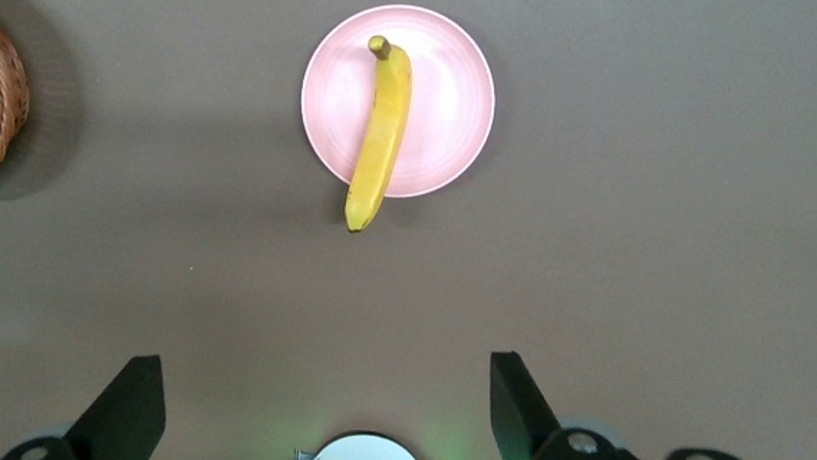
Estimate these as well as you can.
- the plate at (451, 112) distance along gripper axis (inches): 16.8
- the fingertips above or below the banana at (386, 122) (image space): below
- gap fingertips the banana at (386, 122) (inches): 16.3
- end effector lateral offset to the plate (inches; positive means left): -4.2
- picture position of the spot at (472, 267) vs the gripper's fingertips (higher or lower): higher
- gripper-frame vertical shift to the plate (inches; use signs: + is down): -2.4
